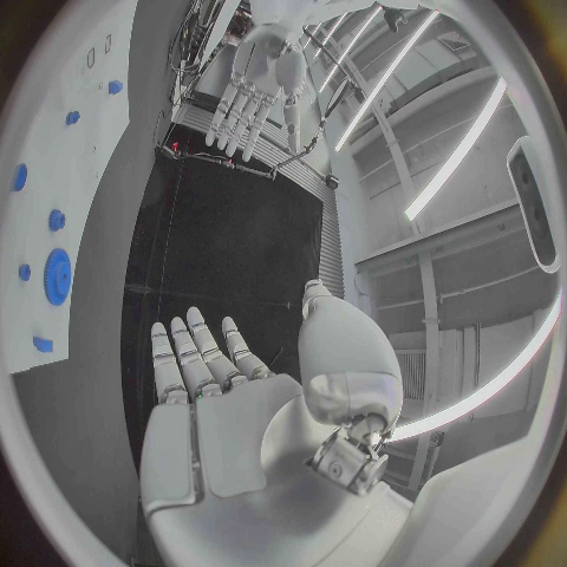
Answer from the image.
The spot at (310, 202) or the spot at (274, 266): which one is nearer the camera?
That's the spot at (274, 266).
The spot at (295, 258) or the spot at (138, 247): which one is nearer the camera?
That's the spot at (138, 247).
The spot at (343, 162) or the spot at (306, 180): which one is nearer the camera?
That's the spot at (306, 180).
